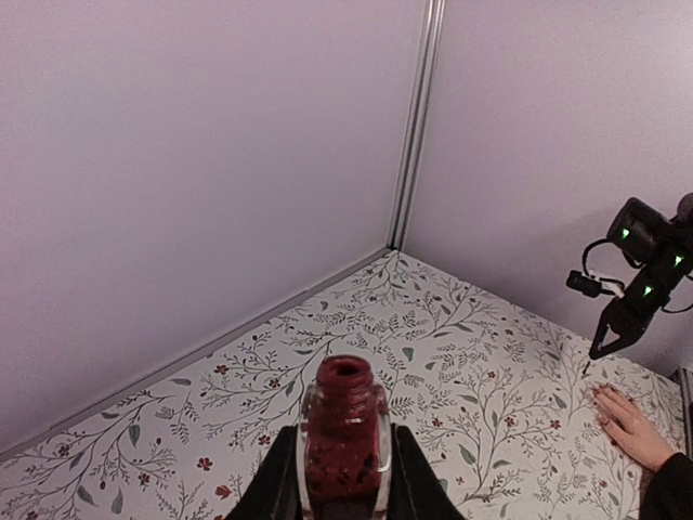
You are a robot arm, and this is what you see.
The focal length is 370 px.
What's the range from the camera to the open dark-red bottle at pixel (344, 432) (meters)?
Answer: 0.078 meters
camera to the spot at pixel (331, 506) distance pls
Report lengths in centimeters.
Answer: 6.7 centimeters
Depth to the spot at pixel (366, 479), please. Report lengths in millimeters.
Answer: 68 millimeters
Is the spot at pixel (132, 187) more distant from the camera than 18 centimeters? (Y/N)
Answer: Y
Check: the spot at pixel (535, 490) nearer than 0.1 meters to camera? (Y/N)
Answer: N
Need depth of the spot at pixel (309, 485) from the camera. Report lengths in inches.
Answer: 2.6 inches
